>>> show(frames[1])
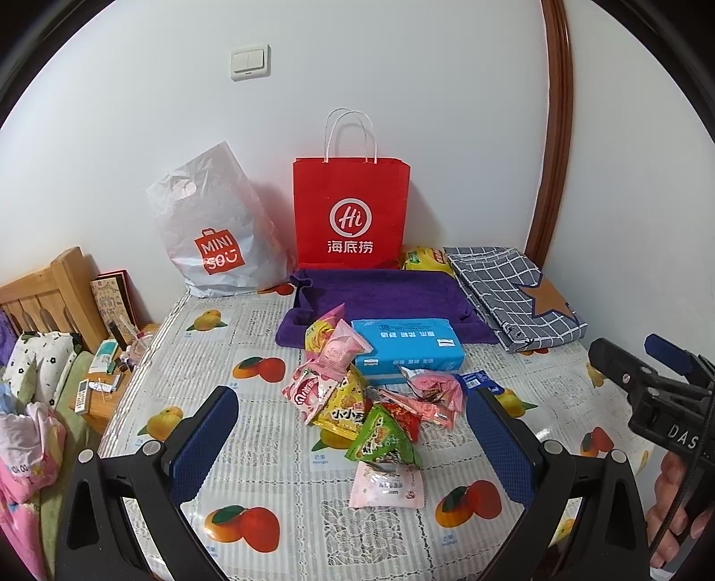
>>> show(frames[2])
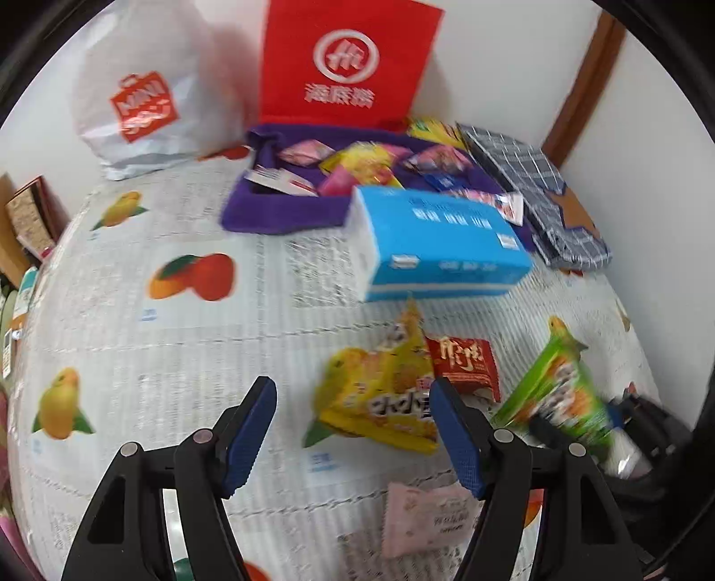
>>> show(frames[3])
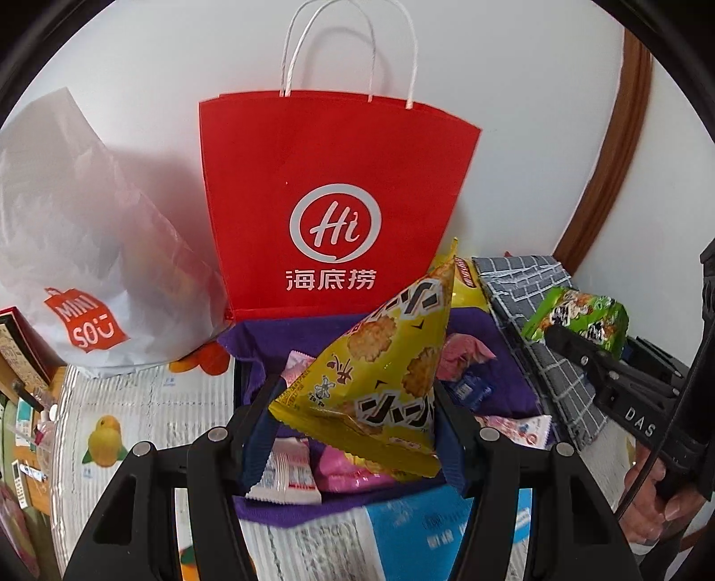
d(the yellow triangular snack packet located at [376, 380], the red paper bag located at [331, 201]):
177 mm.
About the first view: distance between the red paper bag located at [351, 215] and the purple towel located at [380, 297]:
180 mm.
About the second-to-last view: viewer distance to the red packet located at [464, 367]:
177 mm.
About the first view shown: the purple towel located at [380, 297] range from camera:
568 mm.
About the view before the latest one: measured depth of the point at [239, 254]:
225 mm.
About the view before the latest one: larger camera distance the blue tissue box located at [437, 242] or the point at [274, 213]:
The point at [274, 213].
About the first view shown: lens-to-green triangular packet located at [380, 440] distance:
257 mm.
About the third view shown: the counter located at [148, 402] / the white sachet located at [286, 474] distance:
188 mm.
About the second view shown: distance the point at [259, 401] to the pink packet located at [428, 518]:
124 mm.
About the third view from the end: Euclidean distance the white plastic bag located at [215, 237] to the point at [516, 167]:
775 mm.
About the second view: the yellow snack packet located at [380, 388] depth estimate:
150 mm.
